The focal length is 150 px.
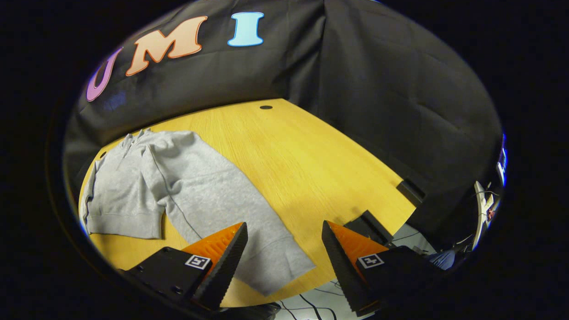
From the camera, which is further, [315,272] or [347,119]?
[347,119]

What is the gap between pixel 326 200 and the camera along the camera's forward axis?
0.23m

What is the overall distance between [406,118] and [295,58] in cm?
66.8

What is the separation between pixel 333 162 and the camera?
0.32 meters

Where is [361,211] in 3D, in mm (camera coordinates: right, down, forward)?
(133, 100, 214)

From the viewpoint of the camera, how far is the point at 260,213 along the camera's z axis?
205 millimetres

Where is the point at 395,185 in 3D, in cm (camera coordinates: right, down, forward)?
(25.4, 6.4, 26.2)

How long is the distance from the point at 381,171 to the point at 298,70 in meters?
0.73

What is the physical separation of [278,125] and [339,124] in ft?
1.62

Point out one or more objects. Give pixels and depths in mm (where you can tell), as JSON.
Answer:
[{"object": "yellow wooden table", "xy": [290, 160], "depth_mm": 317}, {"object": "grey long-sleeved garment", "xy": [125, 192]}]

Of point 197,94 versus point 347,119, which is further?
point 347,119

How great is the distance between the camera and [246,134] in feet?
1.31

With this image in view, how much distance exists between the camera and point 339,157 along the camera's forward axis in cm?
33.2

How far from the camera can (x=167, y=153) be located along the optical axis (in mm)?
241

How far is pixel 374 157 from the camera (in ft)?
1.11

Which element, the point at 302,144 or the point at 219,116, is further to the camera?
the point at 219,116

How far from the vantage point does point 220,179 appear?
25.1 cm

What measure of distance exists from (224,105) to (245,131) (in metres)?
0.35
